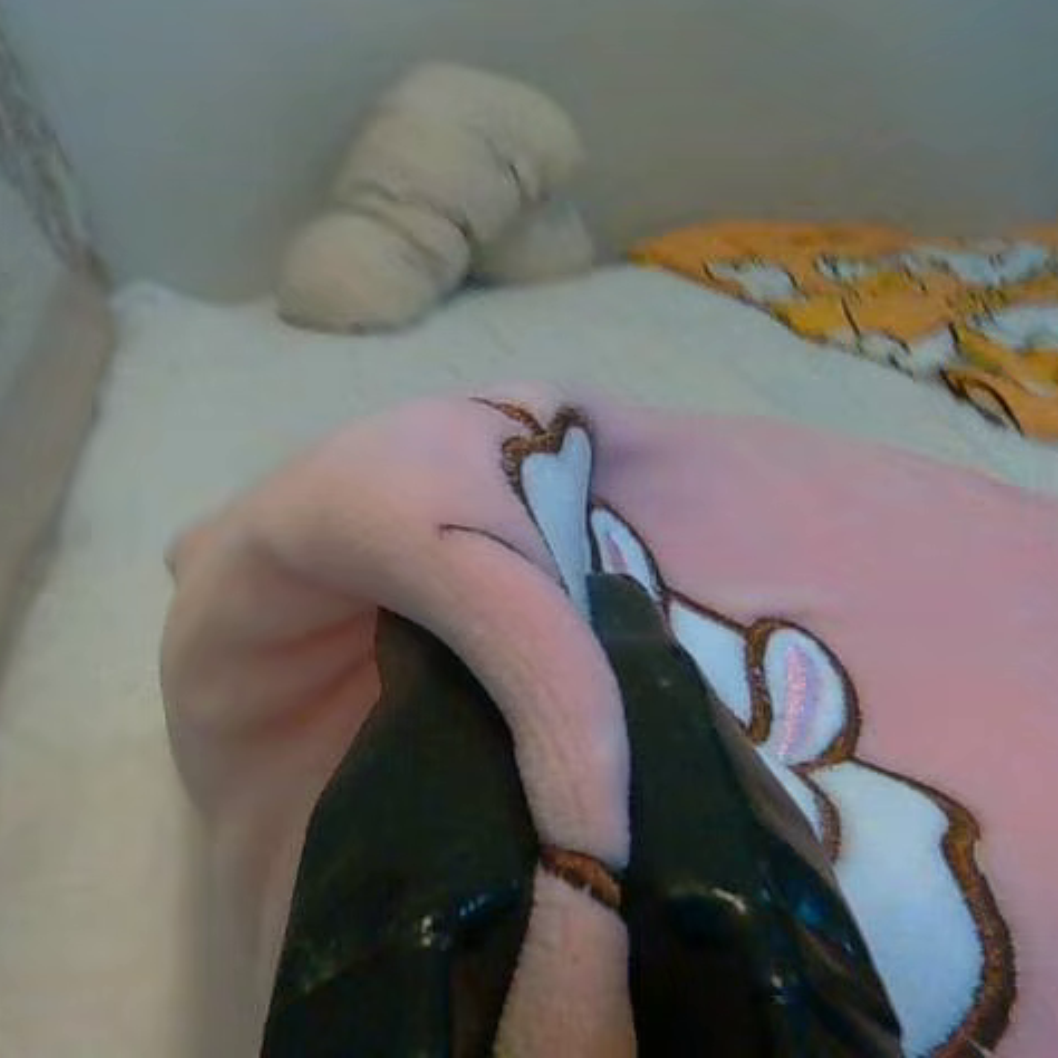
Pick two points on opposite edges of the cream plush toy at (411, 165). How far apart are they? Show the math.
Physical size: about 24.3 cm
Opposite edges: (389, 92), (449, 291)
Size in pixels = sqrt((449 - 389)^2 + (291 - 92)^2) = 208 px
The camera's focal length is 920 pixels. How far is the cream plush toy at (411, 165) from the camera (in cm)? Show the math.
Distance from the camera = focal length * physical size / size in pixels = 920 * 24.3 / 208 = 107.5 cm
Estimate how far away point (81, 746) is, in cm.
45.1
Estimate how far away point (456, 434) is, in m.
0.091
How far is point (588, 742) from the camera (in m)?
0.061
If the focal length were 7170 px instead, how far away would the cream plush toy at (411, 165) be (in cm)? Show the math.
Distance from the camera = focal length * physical size / size in pixels = 7170 * 24.3 / 208 = 837.6 cm
